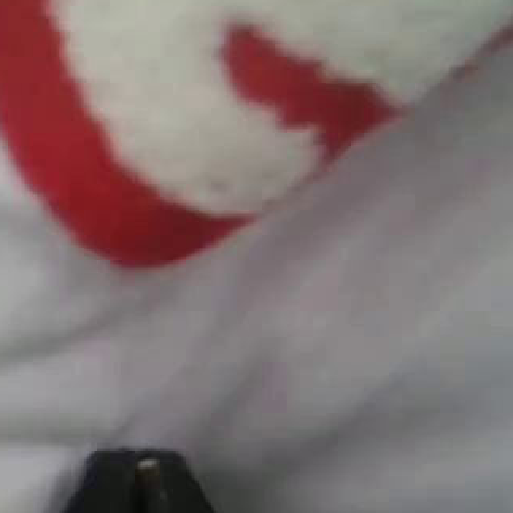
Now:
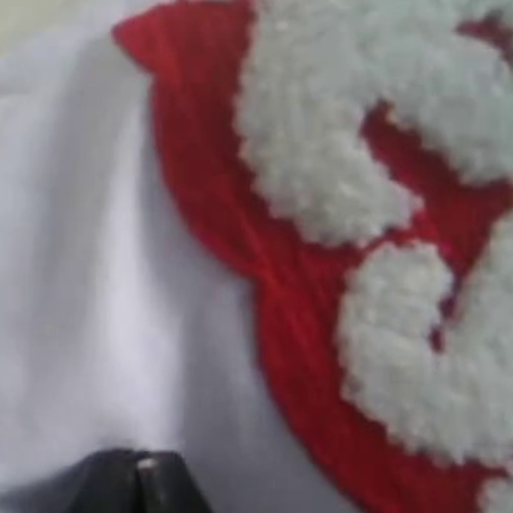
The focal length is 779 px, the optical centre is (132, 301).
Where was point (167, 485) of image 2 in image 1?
on the gripper
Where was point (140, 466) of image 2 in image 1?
on the gripper
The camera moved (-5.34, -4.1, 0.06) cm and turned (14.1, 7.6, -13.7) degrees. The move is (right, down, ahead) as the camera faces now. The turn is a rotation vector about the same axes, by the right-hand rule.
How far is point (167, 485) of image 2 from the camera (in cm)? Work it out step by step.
Match in image 1: it moves with the camera, so can't triangulate
Depth by eye ~ 10.2 cm
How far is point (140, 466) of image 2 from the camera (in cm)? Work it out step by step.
Match in image 1: it moves with the camera, so can't triangulate
Depth by eye ~ 10.9 cm
